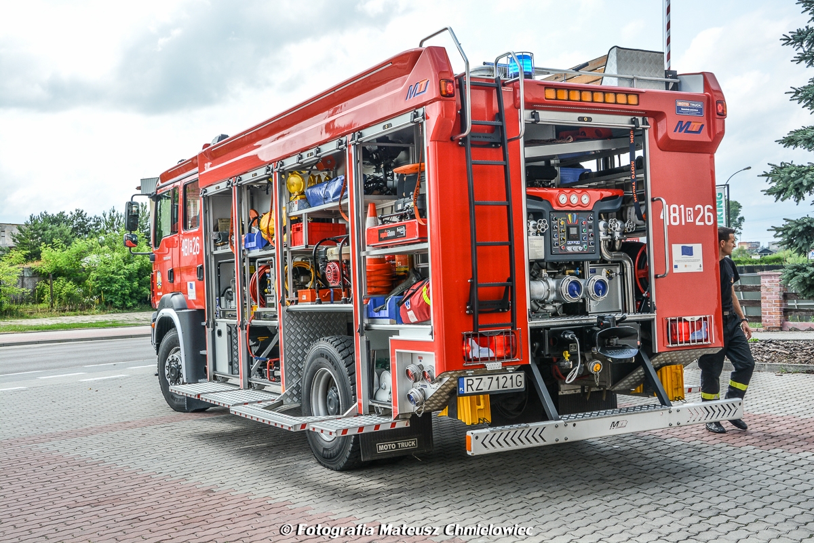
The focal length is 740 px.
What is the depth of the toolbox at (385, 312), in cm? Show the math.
Edge pixels: (366, 309), (399, 309)
Actual size ≈ 25.4 cm
Size in the image = 399 - 366 = 33 px
Depth = focal length × actual size / size in the image = 740 × 25.4 / 33 = 569.6 cm
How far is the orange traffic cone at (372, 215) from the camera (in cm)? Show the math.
Edge pixels: (370, 202), (372, 226)
Actual size ≈ 19.3 cm
Size in the image = √((372 - 370)² + (226 - 202)²) = 24 px
Depth = focal length × actual size / size in the image = 740 × 19.3 / 24 = 595.1 cm
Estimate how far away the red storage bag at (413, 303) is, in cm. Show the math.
Edge pixels: (417, 282), (417, 322)
Actual size ≈ 28.8 cm
Size in the image = 322 - 282 = 40 px
Depth = focal length × actual size / size in the image = 740 × 28.8 / 40 = 532.8 cm
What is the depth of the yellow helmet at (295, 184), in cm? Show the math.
Edge pixels: (295, 171), (295, 195)
Actual size ≈ 22.5 cm
Size in the image = 195 - 171 = 24 px
Depth = focal length × actual size / size in the image = 740 × 22.5 / 24 = 693.8 cm
